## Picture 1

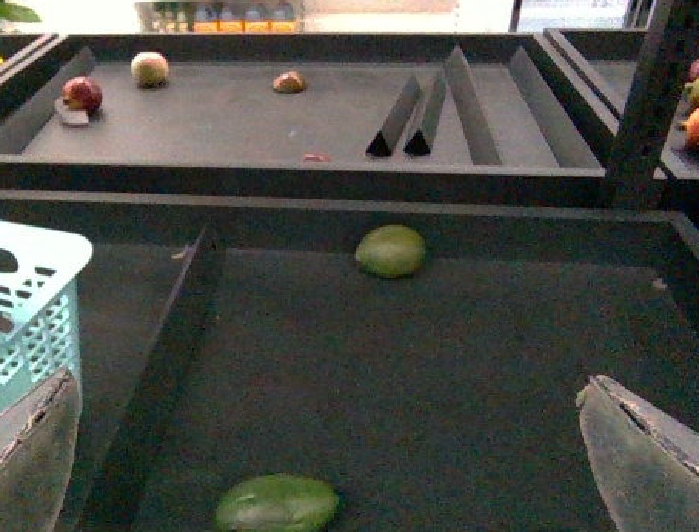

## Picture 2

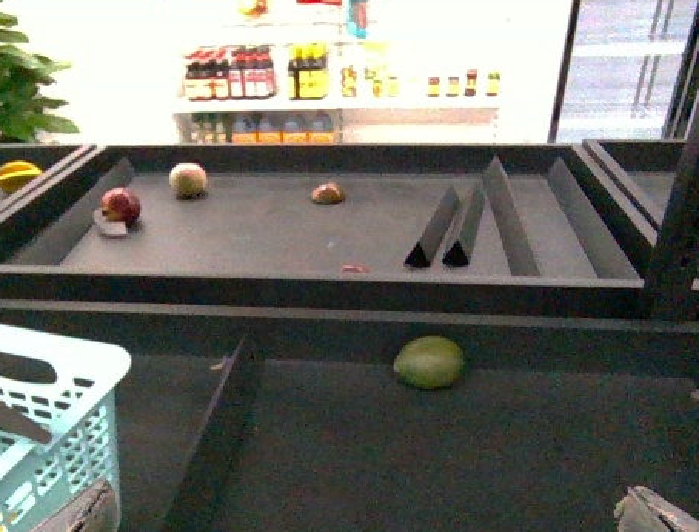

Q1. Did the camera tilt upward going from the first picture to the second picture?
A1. yes

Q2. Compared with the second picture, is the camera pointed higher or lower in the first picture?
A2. lower

